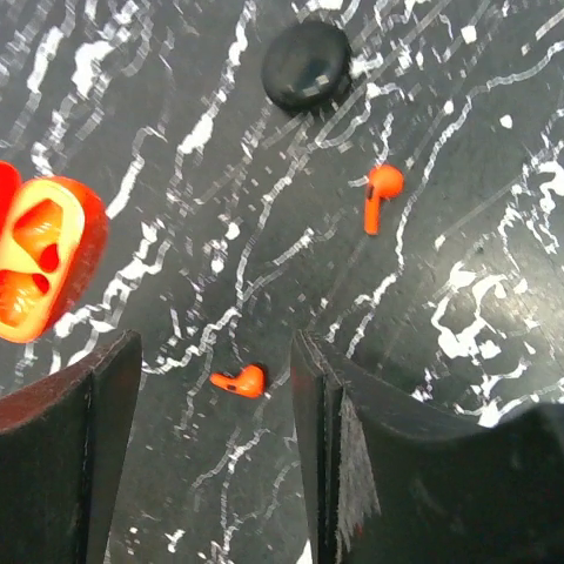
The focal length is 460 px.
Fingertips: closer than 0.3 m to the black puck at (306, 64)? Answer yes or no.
yes

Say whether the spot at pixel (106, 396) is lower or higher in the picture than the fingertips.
lower

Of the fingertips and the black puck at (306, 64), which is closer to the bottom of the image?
the fingertips

